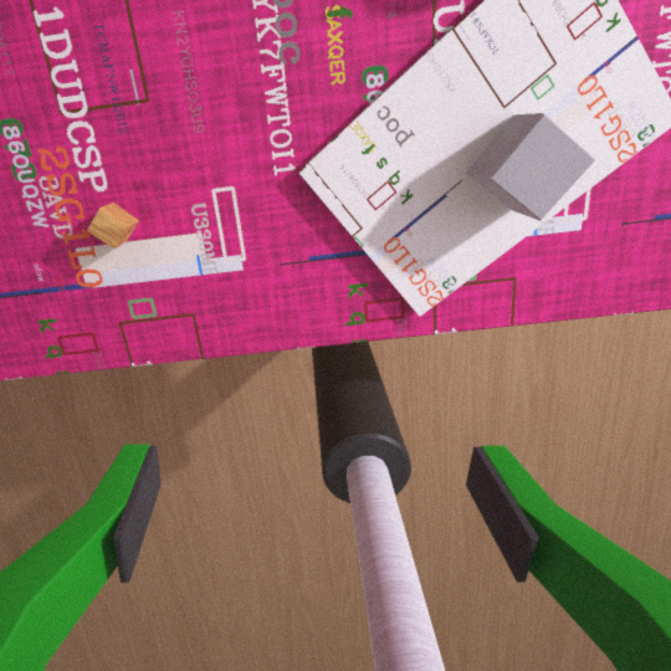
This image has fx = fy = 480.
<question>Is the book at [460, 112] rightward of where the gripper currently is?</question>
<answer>Yep</answer>
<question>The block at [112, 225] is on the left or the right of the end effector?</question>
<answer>left</answer>
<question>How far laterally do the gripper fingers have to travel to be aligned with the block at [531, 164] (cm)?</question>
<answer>It's 16.4 cm to the right.</answer>
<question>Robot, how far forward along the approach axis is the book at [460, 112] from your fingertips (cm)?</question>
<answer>That'd be 30.2 cm.</answer>
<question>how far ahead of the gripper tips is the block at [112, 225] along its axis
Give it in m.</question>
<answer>About 0.292 m along the axis.</answer>
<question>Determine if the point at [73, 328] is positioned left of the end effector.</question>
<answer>Yep</answer>
